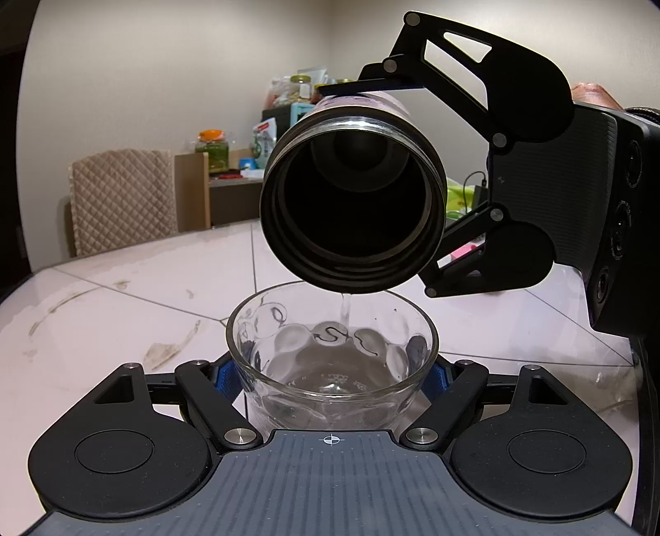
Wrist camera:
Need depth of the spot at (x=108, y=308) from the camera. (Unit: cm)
27.6
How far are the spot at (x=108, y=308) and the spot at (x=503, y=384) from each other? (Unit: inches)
14.1
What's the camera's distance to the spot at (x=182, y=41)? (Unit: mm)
956
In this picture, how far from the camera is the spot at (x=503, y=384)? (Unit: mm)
84
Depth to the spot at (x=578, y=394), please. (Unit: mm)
185
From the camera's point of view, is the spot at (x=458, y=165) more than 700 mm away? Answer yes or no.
Yes.
